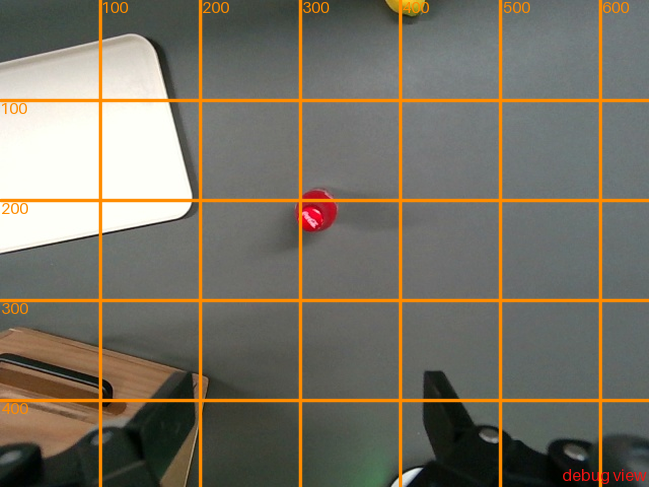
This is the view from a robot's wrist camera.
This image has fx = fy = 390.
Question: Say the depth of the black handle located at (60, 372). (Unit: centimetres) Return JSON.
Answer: {"estimate_cm": 54.5}

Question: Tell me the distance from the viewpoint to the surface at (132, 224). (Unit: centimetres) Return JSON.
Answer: {"estimate_cm": 60.8}

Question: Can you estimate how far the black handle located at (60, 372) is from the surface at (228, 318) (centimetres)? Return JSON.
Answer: {"estimate_cm": 24.1}

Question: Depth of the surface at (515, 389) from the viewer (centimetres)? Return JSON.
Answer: {"estimate_cm": 65.0}

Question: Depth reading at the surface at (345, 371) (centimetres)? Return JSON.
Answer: {"estimate_cm": 64.8}

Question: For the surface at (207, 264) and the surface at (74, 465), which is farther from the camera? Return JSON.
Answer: {"estimate": "surface at (207, 264)"}

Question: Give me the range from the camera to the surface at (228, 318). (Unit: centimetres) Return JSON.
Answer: {"estimate_cm": 63.4}

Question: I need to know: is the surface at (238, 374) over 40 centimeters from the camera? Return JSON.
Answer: {"estimate": true}

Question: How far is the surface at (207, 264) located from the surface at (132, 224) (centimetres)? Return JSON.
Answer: {"estimate_cm": 13.1}

